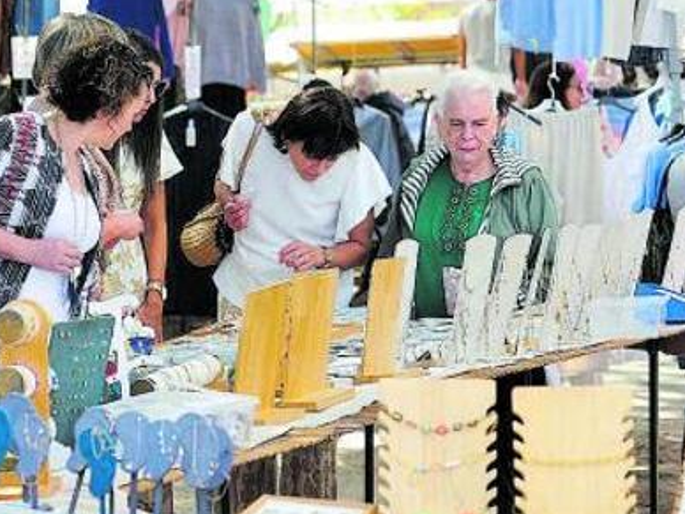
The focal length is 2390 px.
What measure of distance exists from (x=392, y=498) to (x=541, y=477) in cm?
22

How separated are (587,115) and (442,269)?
13.1ft

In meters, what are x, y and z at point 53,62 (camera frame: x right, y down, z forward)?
(-0.64, -0.43, 5.27)

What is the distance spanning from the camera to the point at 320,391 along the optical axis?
541cm

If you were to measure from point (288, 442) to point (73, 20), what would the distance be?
1214 millimetres

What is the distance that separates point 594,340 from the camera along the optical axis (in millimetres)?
7095

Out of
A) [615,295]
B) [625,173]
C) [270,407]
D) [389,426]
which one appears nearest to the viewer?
[389,426]

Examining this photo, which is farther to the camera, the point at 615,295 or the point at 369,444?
the point at 615,295

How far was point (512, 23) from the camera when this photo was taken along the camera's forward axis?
11.4 meters

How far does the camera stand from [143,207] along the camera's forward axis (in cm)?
719

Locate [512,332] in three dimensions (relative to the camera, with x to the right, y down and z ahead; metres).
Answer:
(0.47, 0.21, 6.68)

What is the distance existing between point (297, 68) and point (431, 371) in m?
14.0

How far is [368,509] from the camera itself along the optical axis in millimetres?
3525

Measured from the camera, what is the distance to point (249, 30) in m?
11.5

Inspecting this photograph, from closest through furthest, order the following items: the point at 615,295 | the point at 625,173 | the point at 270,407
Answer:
the point at 270,407
the point at 615,295
the point at 625,173

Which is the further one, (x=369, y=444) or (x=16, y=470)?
(x=369, y=444)

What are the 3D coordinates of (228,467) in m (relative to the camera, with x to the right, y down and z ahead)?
(-0.17, 0.32, 3.60)

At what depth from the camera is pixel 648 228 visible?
7.82m

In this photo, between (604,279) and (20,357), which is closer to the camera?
(20,357)

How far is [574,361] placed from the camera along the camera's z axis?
7.67 m

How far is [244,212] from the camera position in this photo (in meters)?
7.23

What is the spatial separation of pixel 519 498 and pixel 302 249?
3678mm

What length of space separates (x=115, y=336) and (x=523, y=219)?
233 centimetres
